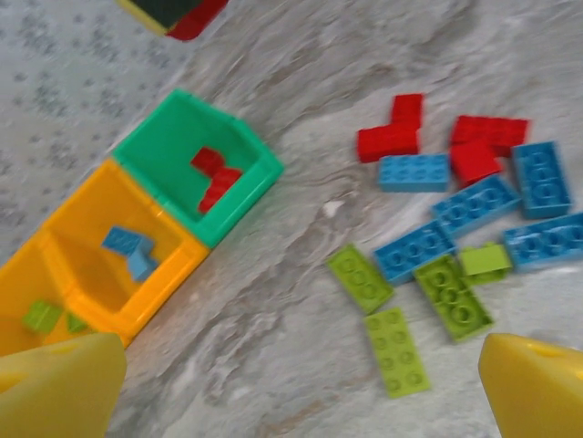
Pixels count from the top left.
Operator: Does the TCP fall short of the lime brick at x=465, y=317 after 0.24 m along its heading? Yes or no?
Robot: No.
Operator: Does reaching the blue block at x=476, y=205 mean moving the hand left or right?
Robot: Right.
Operator: Horizontal alignment with the lime green lego at x=395, y=351 requires moving which way, left or right?
Robot: Right.
Operator: How far is the lime green lego at x=395, y=351 in front of your fingers, counting only the direction they point?
Robot: About 0.139 m.
Operator: Project the fingertip-to-blue block at x=476, y=205 vector onto the approach axis: how long is it?
Robot: About 0.217 m.
